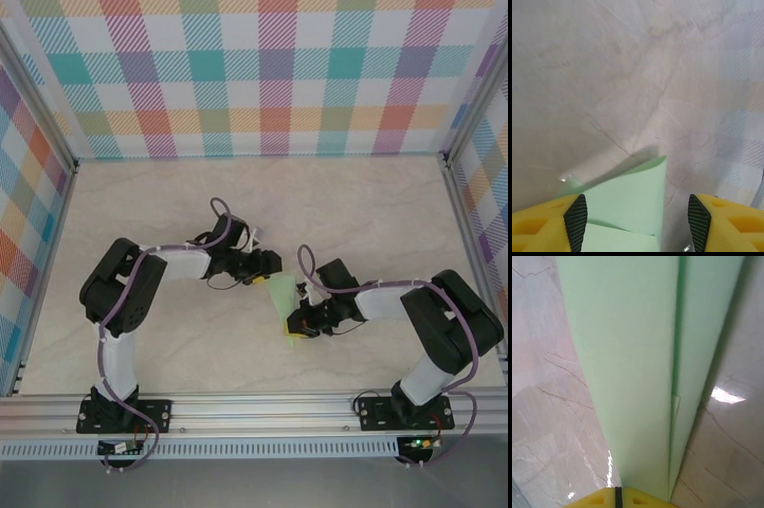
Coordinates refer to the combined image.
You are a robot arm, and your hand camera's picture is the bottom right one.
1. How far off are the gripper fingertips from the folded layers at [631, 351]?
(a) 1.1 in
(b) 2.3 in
b
